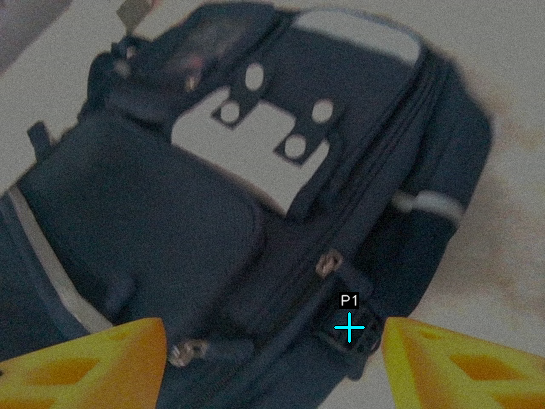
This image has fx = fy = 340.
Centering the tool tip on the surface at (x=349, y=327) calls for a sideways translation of 46 millimeters right.
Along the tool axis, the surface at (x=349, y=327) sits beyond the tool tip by 82 millimeters.
